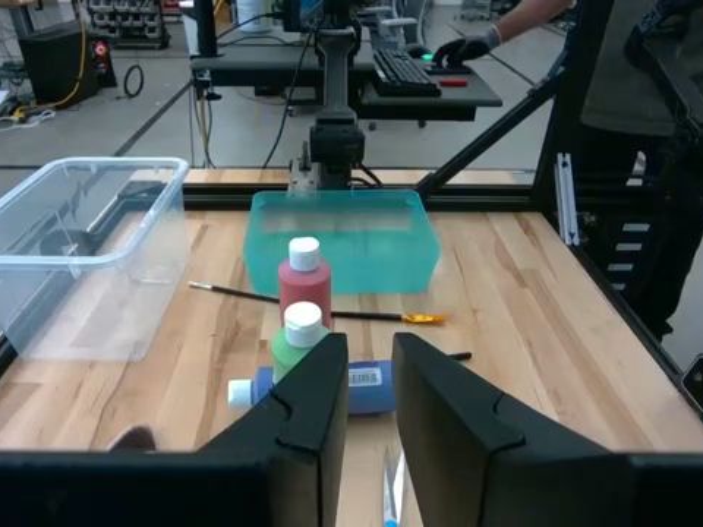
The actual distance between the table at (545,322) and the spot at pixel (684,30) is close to 46.0 centimetres.
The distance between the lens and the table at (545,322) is 59.7 centimetres.
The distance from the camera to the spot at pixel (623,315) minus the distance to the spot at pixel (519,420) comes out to 54.7 centimetres.
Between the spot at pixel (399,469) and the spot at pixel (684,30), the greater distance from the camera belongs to the spot at pixel (684,30).
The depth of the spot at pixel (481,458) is 6.2 centimetres.
